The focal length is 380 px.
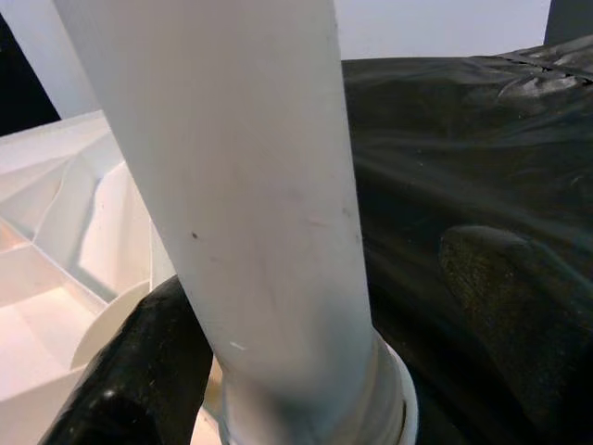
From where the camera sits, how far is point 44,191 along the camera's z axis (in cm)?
31.5

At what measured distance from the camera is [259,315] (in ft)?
0.201

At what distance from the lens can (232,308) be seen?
0.062m

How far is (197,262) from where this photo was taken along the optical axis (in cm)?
6.0

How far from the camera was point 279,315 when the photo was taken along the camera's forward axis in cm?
6.1

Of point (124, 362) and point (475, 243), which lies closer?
point (124, 362)

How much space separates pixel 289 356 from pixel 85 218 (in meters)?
0.266

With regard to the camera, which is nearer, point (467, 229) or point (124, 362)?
point (124, 362)

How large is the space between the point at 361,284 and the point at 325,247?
1.4 cm

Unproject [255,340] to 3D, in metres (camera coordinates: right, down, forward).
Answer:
(-0.007, 0.021, 0.064)

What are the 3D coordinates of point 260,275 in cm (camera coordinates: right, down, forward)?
(-0.6, 0.9, 5.8)

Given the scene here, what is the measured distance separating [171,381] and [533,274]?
0.067 m

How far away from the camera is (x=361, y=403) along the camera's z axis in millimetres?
76

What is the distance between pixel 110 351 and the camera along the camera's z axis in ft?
0.201

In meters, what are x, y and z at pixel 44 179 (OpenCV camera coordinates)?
(-0.229, -0.035, 0.336)

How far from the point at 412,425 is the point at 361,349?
3.0 cm

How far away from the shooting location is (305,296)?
0.060 m

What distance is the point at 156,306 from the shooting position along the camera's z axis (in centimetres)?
6.9

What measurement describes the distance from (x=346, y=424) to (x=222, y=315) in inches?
1.38

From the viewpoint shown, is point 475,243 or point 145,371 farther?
point 475,243
